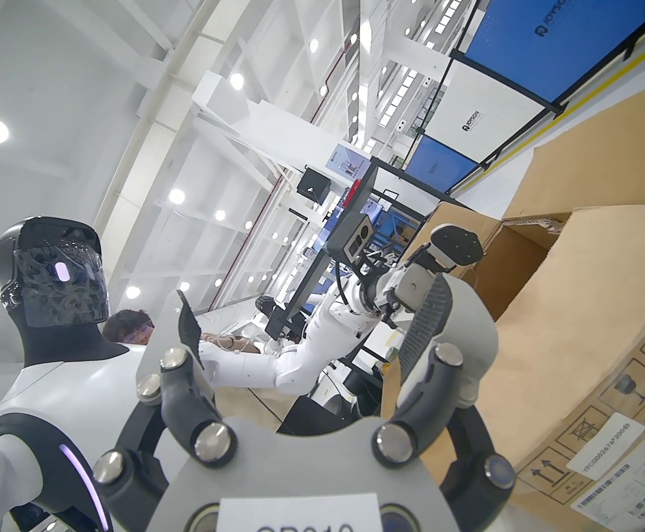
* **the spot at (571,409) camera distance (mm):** 144
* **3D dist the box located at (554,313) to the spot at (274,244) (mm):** 6713
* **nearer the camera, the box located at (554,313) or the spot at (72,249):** box located at (554,313)
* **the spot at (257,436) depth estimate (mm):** 62
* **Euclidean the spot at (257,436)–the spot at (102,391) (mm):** 445
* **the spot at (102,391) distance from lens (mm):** 352
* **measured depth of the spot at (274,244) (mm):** 6757
